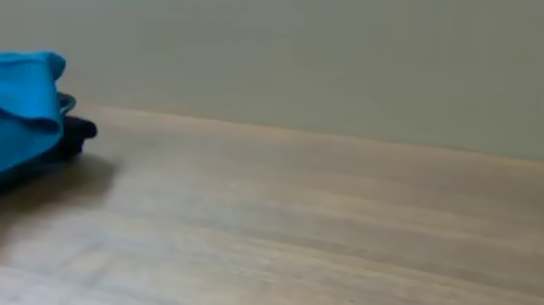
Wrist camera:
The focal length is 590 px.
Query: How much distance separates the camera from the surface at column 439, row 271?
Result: Estimated at 42.7 centimeters.
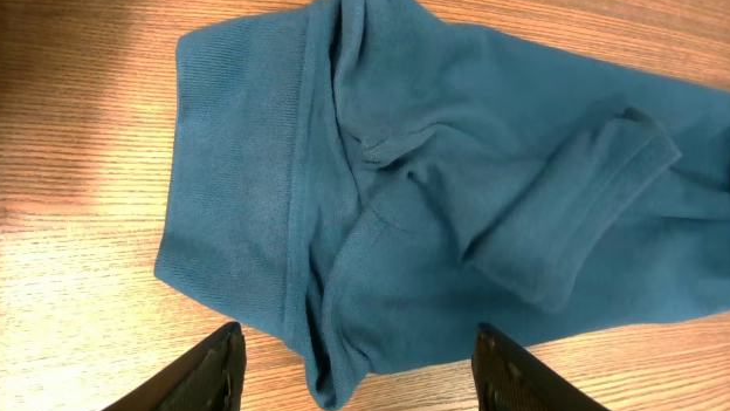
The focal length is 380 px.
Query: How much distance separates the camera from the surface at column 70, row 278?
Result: Estimated at 18.2 centimeters.
